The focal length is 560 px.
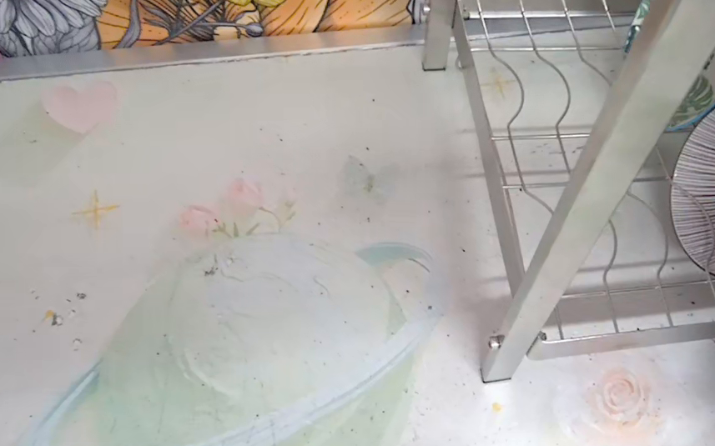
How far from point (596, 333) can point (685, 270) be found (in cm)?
9.5

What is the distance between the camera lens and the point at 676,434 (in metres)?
0.334

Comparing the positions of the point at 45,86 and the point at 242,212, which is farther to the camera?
the point at 45,86

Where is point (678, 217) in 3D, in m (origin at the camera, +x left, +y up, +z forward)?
(-0.236, 0.005, 0.382)

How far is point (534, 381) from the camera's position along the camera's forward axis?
0.359 m

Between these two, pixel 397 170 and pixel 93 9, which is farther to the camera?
pixel 93 9

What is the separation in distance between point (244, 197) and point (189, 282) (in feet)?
0.233

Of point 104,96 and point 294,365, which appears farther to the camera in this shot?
point 104,96

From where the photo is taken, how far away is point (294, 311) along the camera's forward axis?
0.393 meters

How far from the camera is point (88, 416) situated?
1.195 feet

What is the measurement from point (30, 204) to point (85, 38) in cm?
16.0

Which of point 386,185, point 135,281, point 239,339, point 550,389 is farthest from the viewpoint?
point 386,185

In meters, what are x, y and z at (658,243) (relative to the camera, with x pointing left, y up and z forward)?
(-0.236, -0.014, 0.408)

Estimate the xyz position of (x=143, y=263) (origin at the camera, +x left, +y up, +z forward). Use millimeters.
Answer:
(142, -29, 416)

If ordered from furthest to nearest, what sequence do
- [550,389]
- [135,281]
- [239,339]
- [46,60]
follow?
[46,60] > [135,281] > [239,339] > [550,389]

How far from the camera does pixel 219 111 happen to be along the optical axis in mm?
481

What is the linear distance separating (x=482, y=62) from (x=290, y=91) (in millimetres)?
168

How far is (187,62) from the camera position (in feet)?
1.719

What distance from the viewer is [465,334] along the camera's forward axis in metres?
0.378

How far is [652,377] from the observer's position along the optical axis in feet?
1.163

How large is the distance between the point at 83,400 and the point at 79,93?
0.769 feet

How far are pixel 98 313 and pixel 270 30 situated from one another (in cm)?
27.9

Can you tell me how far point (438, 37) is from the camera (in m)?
0.469
